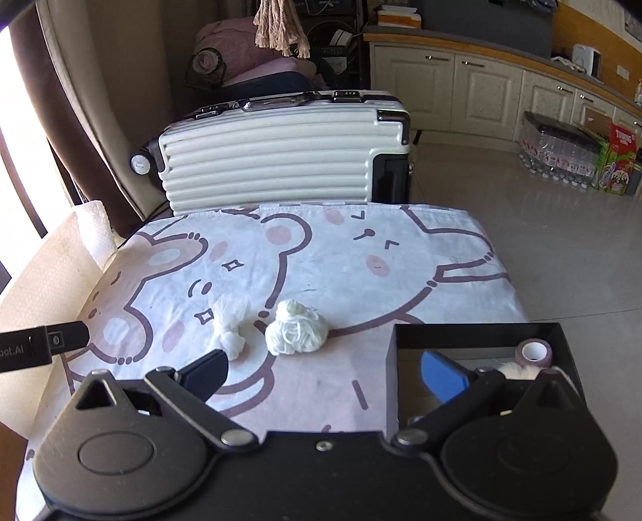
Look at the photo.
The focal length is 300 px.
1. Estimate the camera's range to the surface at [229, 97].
Approx. 23.9 in.
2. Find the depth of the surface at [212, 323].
Approx. 14.7 in.
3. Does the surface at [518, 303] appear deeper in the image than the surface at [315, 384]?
Yes.
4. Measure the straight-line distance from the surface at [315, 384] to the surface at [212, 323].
Approx. 6.4 in.
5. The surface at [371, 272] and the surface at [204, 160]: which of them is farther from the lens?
The surface at [204, 160].
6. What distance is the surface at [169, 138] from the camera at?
Approx. 17.8 in.
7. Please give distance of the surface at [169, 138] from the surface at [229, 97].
Approx. 9.8 in.
